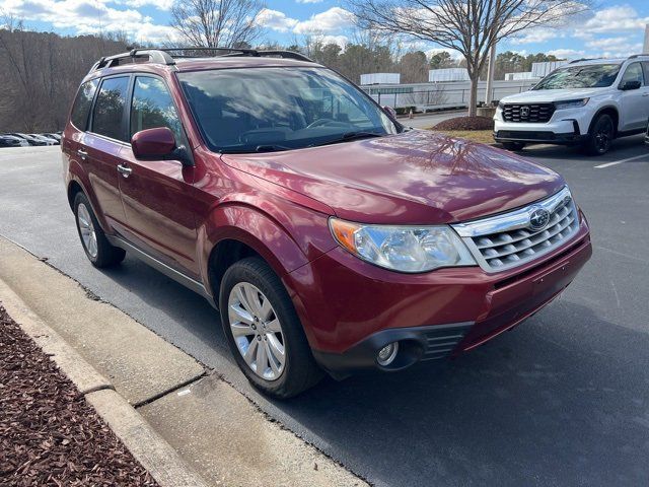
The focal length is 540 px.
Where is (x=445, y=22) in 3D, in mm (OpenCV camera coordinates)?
(3116, -5672, 13867)

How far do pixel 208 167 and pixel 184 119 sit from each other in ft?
1.56

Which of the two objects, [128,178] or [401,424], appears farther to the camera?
[128,178]

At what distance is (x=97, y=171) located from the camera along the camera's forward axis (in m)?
4.47

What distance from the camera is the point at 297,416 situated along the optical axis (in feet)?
9.37

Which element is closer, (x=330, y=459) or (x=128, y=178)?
(x=330, y=459)

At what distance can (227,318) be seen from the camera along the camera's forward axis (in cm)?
312

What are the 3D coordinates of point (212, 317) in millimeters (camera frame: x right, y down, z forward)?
(-853, 560, 4105)

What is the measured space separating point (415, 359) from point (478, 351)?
3.88ft

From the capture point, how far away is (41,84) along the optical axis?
242 ft

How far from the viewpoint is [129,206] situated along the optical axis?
404 centimetres

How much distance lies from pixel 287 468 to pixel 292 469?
0.08 ft

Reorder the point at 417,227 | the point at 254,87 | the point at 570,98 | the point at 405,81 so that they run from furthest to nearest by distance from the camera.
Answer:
the point at 405,81 → the point at 570,98 → the point at 254,87 → the point at 417,227

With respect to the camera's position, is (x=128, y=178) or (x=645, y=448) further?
(x=128, y=178)

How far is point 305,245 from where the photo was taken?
248 cm

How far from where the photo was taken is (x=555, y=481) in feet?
7.66

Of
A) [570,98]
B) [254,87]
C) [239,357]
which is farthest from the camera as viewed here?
[570,98]

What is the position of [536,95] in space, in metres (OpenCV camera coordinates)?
(4.12, -2.86, 10.46)

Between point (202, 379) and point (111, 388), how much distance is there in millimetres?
513

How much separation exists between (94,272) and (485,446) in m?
3.99

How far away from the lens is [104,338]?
148 inches

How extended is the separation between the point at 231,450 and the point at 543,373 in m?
1.83

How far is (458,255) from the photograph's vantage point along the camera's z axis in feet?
7.82
